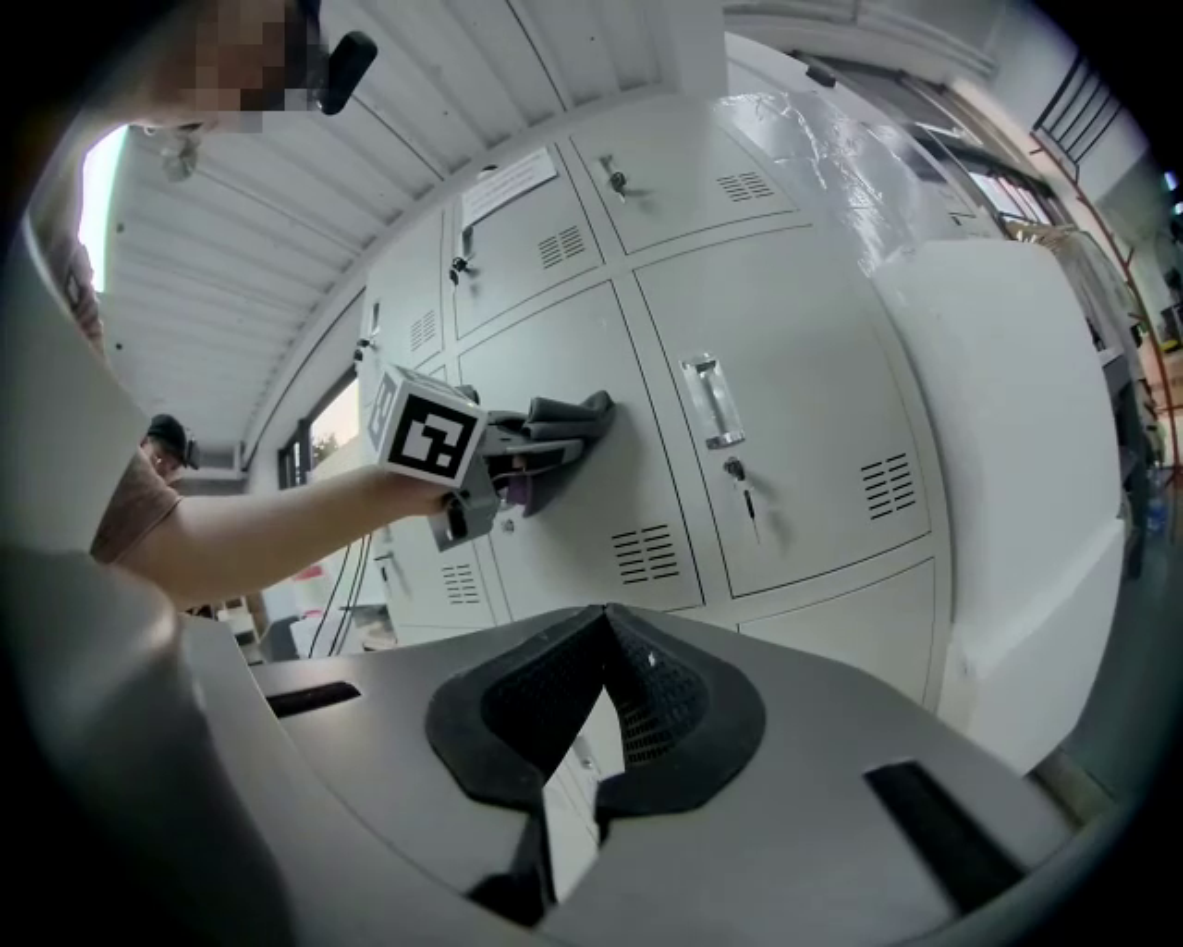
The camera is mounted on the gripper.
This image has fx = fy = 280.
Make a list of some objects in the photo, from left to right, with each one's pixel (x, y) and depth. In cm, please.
1. grey metal locker: [403, 302], 46.2 cm
2. white cube with marker: [420, 426], 17.0 cm
3. white panel: [429, 587], 40.7 cm
4. grey metal locker: [542, 239], 36.2 cm
5. grey metal locker: [616, 529], 31.5 cm
6. grey metal locker: [795, 411], 25.9 cm

